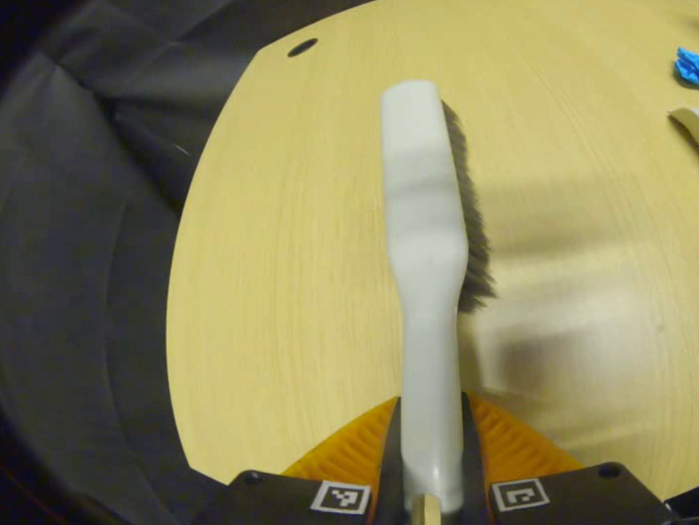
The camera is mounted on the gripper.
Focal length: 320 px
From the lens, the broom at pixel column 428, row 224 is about 139mm away.
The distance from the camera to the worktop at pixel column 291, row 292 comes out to 223mm.
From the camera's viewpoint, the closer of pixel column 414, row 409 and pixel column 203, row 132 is pixel column 414, row 409.
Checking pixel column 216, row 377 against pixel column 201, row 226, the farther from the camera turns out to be pixel column 201, row 226.
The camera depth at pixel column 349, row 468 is 78mm.
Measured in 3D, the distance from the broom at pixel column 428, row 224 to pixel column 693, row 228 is 156mm.
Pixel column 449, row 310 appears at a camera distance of 127mm.
